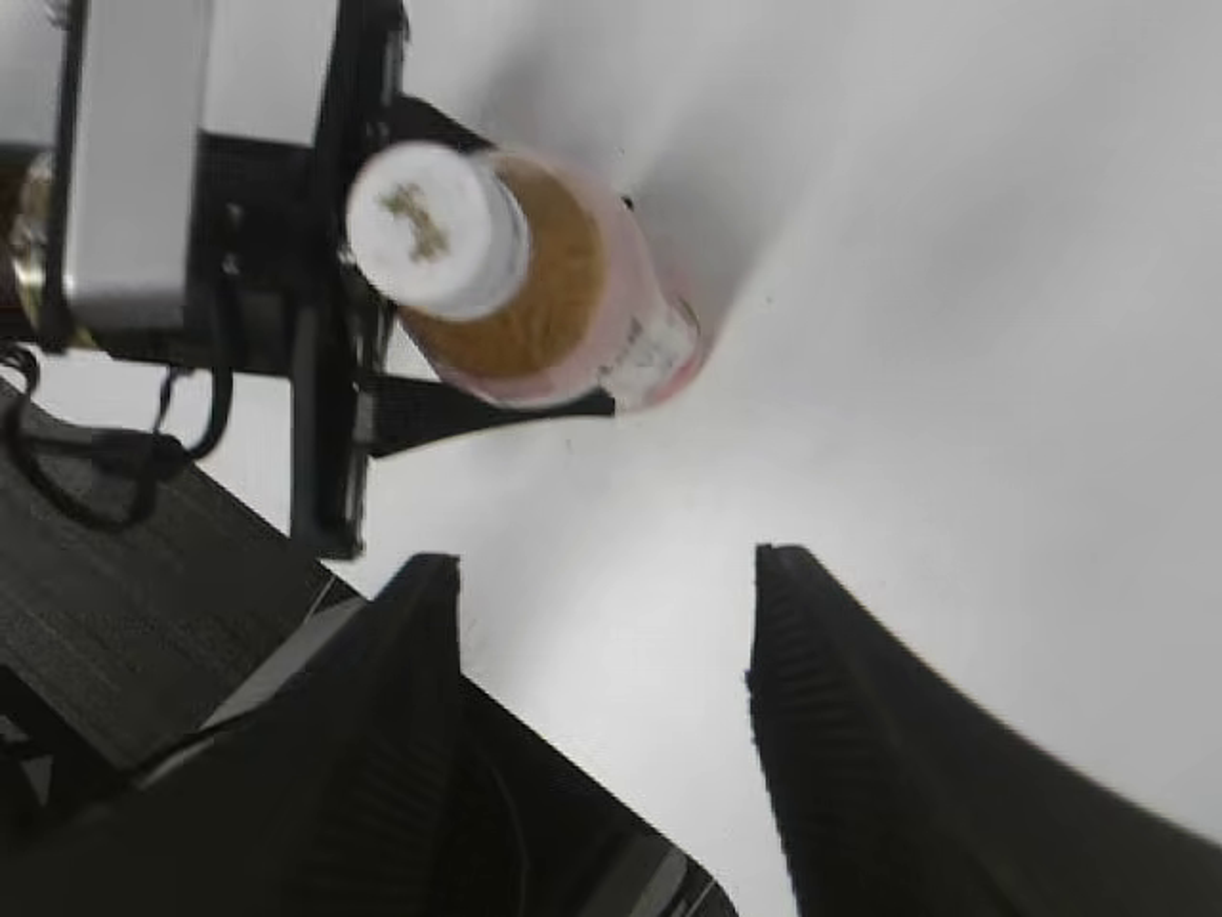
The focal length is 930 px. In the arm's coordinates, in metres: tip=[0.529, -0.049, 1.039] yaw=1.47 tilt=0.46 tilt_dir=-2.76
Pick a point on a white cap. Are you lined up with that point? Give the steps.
White cap: at (440, 234)
Spot straight below the gripper: (741, 471)
Error right in the image ≈ -0.042 m
Error up in the image ≈ 0.060 m
Image right, in the arm's axes = (cos(yaw), sin(yaw)) = (cos(1.47), sin(1.47)) = (0.101, 0.995)
Image up, in the arm's axes = (-sin(yaw), cos(yaw)) = (-0.995, 0.101)
Move = error right × image right + error up × image up = -0.042 × (0.101, 0.995) + 0.060 × (-0.995, 0.101) = (-0.064, -0.036) m
Goal = tip + move = (0.529, -0.049) + (-0.064, -0.036) = (0.465, -0.085) m
Distance to move = √((-0.064)² + (-0.036)²) = 0.073 m
Lined up (within 0.02 m)? 0.073 ≥ 0.02, so no
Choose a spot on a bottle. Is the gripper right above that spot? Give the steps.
Bottle: at (516, 268)
Spot straight below the gripper: (741, 471)
Error right in the image ≈ -0.034 m
Error up in the image ≈ 0.056 m
Image right, in the arm's axes = (cos(yaw), sin(yaw)) = (cos(1.47), sin(1.47)) = (0.101, 0.995)
Image up, in the arm's axes = (-sin(yaw), cos(yaw)) = (-0.995, 0.101)
Move = error right × image right + error up × image up = -0.034 × (0.101, 0.995) + 0.056 × (-0.995, 0.101) = (-0.059, -0.028) m
Goal = tip + move = (0.529, -0.049) + (-0.059, -0.028) = (0.470, -0.077) m
Distance to move = √((-0.059)² + (-0.028)²) = 0.065 m
Lined up (within 0.02 m)? 0.065 ≥ 0.02, so no
